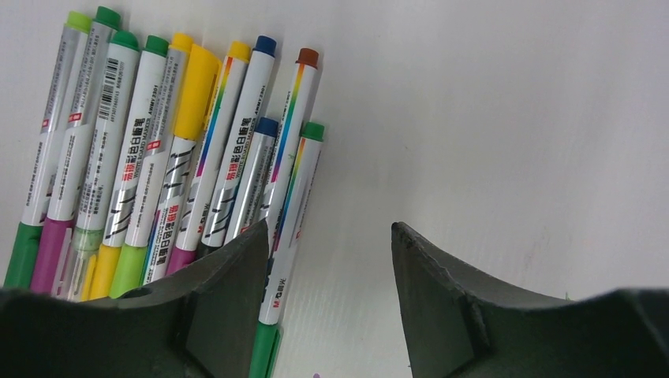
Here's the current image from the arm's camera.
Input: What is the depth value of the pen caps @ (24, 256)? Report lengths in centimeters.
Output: 15.9
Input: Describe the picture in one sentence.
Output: A row of markers with colourful ends lies side by side on a pale surface, with two dark gripper fingers at the bottom edge.
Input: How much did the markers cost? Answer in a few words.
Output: Can't tell from the photo.
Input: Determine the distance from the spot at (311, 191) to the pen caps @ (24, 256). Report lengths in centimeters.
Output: 13.8
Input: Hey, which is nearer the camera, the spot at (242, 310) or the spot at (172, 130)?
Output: spot at (242, 310)
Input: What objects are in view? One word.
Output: Markers
